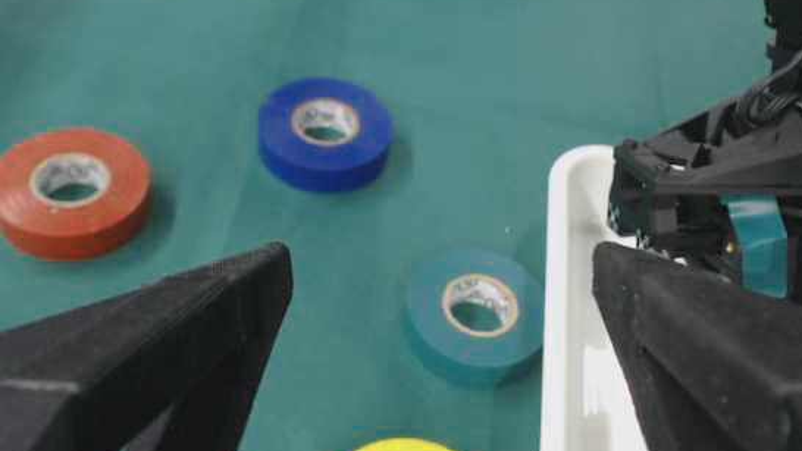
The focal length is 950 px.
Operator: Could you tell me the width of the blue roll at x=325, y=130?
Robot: 6.8 cm
